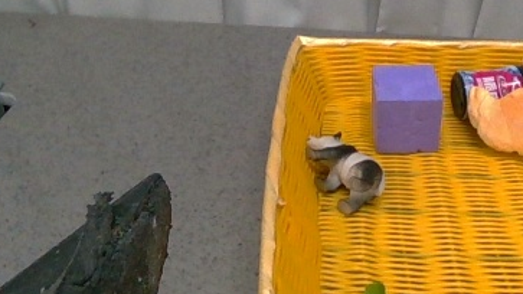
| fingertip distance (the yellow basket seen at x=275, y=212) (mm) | 284 |
